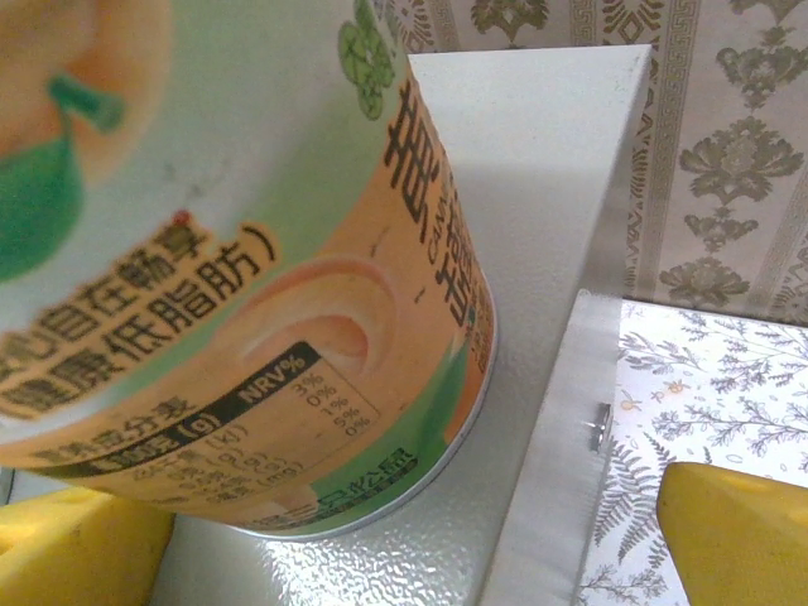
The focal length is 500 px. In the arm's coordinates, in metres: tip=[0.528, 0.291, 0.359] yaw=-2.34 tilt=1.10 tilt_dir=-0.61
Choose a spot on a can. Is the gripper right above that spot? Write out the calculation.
Can: at (248, 322)
Going straight down, the gripper lands at: (413, 490)
Gap right in the picture ≈ 0.004 m
Gap up in the picture ≈ -0.003 m
Picture right, in the arm's axes = (cos(yaw), sin(yaw)) = (cos(-2.34), sin(-2.34)) = (-0.696, -0.718)
Picture up, in the arm's axes = (-sin(yaw), cos(yaw)) = (0.718, -0.696)
Move = gap right * picture right + gap up * picture up = 0.004 * (-0.696, -0.718) + (-0.003) * (0.718, -0.696) = (-0.005, -0.001) m
New position = tip + move = (0.528, 0.291) + (-0.005, -0.001) = (0.523, 0.290) m
Distance to move = sqrt((-0.005)^2 + (-0.001)^2) = 0.005 m
Lined up (within 0.02 m)? 0.005 < 0.02, so yes
